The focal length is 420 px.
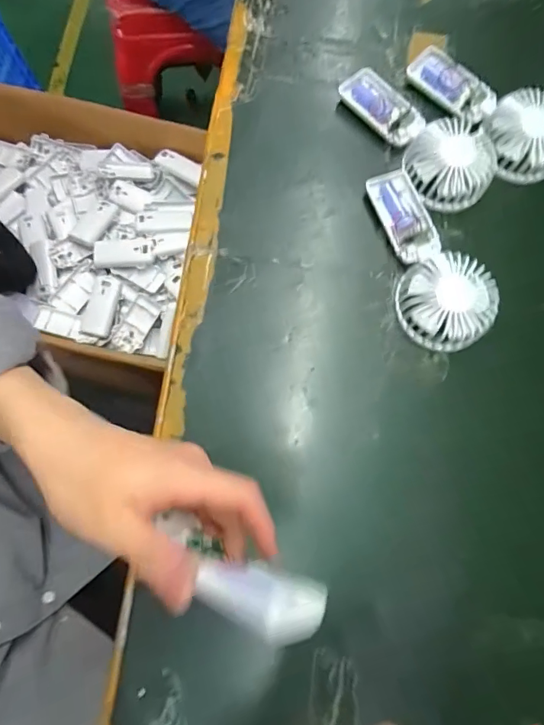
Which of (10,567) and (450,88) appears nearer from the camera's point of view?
(10,567)

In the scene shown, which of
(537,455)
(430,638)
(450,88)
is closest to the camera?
(430,638)

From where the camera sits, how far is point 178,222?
67.7 centimetres

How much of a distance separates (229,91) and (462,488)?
1.555ft

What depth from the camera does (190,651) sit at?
0.395 meters

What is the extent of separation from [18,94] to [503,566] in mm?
930

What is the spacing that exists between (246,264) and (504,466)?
0.307 meters

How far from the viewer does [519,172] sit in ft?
1.406

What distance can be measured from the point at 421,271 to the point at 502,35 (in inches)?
14.90

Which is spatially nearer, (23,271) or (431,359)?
(431,359)

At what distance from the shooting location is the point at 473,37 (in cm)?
50.5

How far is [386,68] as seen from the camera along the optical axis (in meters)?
0.470

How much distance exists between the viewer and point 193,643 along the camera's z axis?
15.79 inches

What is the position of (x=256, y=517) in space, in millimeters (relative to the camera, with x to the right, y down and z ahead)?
(-9, 86, 235)

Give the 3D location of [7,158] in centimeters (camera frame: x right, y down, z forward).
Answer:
(-48.3, -37.5, 75.6)

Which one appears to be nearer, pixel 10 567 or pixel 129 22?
pixel 10 567

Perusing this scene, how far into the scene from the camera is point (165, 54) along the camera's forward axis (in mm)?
805

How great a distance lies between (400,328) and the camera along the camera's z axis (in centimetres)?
40.0

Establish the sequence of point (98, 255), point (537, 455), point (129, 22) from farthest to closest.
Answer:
point (129, 22), point (98, 255), point (537, 455)

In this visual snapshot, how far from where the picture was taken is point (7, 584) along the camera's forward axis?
0.390 metres

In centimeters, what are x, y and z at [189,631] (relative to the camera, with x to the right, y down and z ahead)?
(-8.0, 25.9, 41.0)

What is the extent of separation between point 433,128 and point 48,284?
22.83 inches

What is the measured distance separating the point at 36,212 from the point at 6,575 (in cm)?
57.4
